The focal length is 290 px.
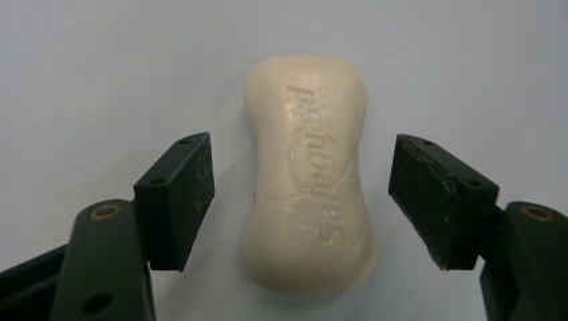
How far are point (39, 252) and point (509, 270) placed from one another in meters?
0.156

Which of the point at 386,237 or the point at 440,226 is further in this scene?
the point at 386,237

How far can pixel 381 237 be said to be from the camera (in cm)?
13.2

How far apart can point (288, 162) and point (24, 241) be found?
0.363 ft

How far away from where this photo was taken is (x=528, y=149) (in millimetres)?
150

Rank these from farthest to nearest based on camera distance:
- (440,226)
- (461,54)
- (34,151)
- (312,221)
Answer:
(461,54) → (34,151) → (312,221) → (440,226)

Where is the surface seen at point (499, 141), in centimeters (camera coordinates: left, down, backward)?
(-11.1, -1.0, -14.9)

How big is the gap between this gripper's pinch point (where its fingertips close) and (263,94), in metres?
0.024

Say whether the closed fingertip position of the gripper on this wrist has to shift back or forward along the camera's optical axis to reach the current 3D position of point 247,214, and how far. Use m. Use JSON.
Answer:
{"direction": "forward", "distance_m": 0.020}

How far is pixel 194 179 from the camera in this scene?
0.088 meters

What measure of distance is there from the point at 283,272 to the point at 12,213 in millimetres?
112

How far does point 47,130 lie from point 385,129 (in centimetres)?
15.3

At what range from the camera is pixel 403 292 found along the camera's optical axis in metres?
0.129

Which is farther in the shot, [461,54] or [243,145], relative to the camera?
[461,54]

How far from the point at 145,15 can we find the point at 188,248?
4.62 inches

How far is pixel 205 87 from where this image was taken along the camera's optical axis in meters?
0.136

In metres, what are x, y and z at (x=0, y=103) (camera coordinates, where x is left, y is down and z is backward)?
(0.122, -0.025, -0.124)

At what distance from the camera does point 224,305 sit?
119mm

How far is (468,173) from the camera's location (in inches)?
3.02

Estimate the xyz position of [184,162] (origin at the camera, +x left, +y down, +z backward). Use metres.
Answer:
(0.028, 0.000, -0.081)

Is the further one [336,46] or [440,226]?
[336,46]

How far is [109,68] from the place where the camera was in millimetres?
132

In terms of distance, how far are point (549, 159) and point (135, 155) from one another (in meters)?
0.205

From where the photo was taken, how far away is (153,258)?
0.076 meters

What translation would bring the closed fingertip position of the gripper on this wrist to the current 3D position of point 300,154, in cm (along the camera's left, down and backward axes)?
(-0.1, 0.2, 0.4)

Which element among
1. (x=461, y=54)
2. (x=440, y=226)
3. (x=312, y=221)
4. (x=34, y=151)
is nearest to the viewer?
(x=440, y=226)

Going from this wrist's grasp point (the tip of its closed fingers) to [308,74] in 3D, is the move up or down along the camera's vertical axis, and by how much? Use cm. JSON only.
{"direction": "up", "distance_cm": 2.8}
